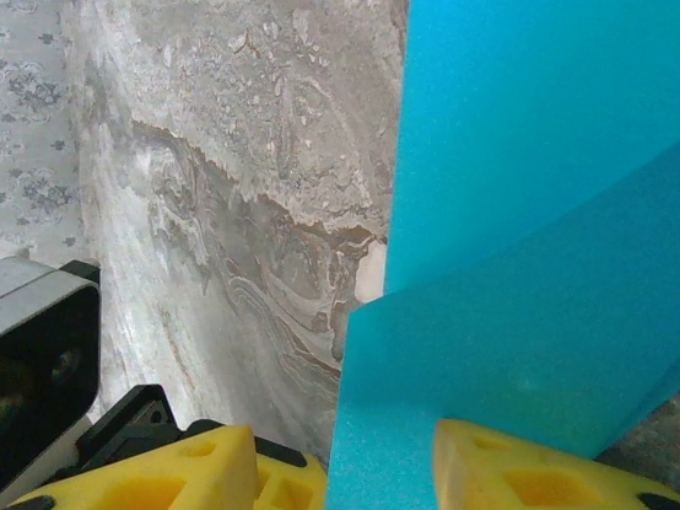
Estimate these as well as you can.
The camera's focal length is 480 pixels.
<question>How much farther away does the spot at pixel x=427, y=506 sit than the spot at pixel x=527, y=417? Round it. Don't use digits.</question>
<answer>Two centimetres</answer>
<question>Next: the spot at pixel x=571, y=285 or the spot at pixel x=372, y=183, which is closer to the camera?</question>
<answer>The spot at pixel x=571, y=285</answer>
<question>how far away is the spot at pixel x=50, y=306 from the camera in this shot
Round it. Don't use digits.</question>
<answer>Ten centimetres</answer>
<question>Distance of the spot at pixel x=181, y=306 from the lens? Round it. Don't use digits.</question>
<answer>Twenty-seven centimetres</answer>
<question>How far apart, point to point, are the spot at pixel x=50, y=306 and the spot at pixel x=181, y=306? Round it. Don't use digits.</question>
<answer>Seventeen centimetres</answer>
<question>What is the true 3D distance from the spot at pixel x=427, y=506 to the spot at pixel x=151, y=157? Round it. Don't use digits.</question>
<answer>Twenty-five centimetres</answer>
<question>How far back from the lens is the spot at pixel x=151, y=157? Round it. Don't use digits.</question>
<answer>Twenty-eight centimetres</answer>
